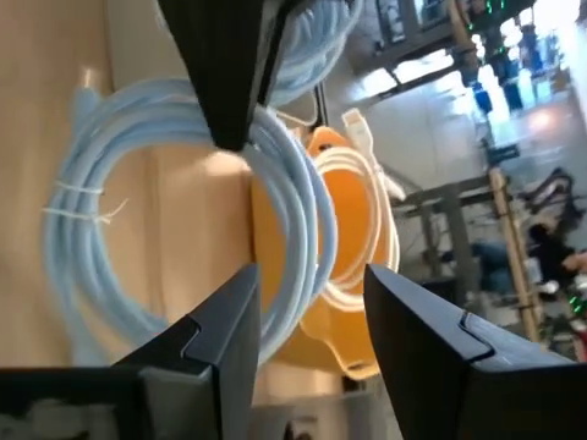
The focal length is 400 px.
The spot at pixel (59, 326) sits 20.4 cm from the camera.
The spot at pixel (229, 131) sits 15.5 cm from the camera.
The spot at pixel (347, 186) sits 43.0 cm from the camera.
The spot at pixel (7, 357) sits 18.2 cm from the camera.
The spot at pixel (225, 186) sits 34.1 cm from the camera.
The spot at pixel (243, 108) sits 14.7 cm from the camera.
